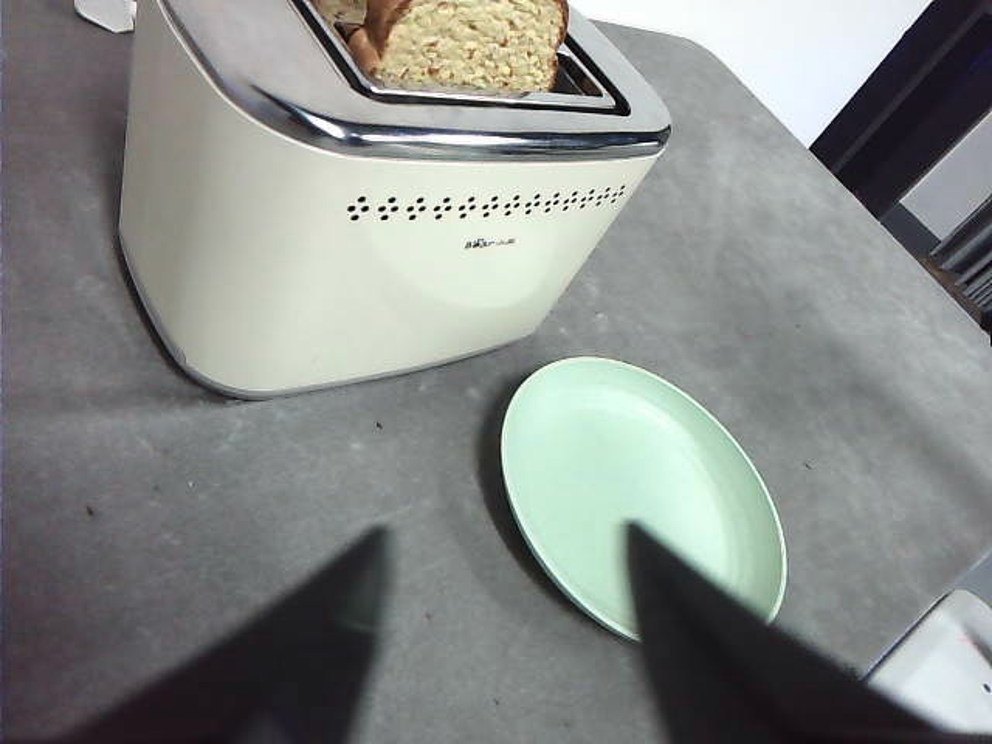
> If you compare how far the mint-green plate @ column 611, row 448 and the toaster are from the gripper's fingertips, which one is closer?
The toaster.
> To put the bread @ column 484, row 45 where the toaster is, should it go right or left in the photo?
Left.
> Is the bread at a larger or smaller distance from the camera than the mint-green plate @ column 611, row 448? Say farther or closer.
Closer.
